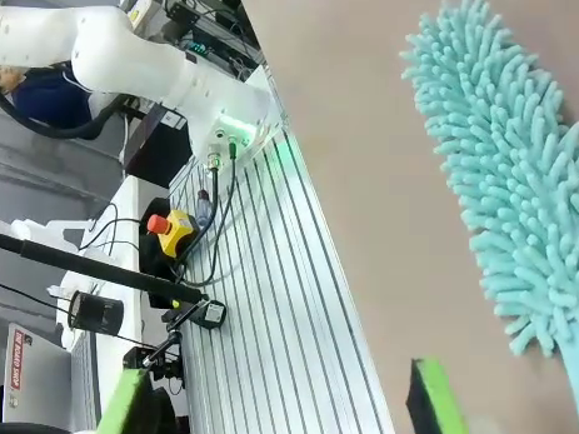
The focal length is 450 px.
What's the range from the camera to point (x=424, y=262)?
36.1 centimeters.

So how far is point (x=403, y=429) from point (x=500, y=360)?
9.6 centimeters.

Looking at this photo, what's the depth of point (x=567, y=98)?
30.0 centimeters.

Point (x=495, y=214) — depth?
30.2 centimeters.

